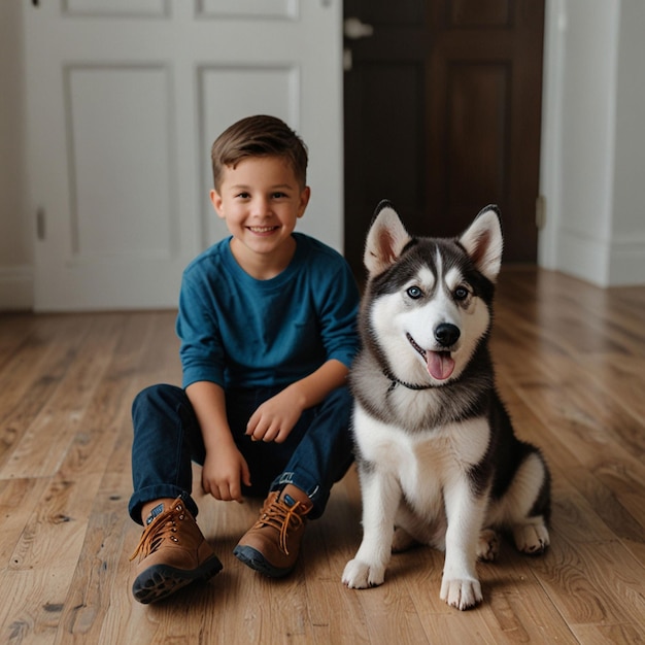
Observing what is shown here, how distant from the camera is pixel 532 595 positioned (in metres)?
1.48

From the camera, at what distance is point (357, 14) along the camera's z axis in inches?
175

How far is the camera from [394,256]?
4.88 ft

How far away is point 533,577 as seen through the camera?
1.54 meters

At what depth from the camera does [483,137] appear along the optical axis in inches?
184

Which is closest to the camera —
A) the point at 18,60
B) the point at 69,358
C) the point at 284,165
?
the point at 284,165

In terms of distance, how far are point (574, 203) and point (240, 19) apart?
1953 millimetres

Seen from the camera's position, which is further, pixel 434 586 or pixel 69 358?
pixel 69 358

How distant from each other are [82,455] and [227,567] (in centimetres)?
70

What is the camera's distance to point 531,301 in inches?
154

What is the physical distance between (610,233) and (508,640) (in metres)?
3.17

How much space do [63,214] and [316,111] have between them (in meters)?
1.17

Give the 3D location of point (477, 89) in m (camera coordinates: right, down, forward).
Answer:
(0.80, -1.21, 4.60)

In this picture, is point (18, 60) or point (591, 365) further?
point (18, 60)

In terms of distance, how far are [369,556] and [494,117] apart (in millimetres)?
3549

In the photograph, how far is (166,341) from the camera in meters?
3.30

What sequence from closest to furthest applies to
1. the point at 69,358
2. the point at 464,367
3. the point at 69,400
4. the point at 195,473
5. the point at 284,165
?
1. the point at 464,367
2. the point at 284,165
3. the point at 195,473
4. the point at 69,400
5. the point at 69,358

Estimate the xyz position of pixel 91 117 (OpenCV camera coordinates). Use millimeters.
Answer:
(-974, -861, 3746)

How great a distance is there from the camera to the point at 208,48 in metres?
3.72

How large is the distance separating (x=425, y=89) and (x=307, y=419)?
3.14 metres

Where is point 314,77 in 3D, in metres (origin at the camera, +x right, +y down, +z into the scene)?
(-0.03, -1.04, 3.77)

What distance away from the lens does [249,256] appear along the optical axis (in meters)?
1.82

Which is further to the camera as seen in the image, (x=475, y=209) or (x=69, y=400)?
(x=475, y=209)
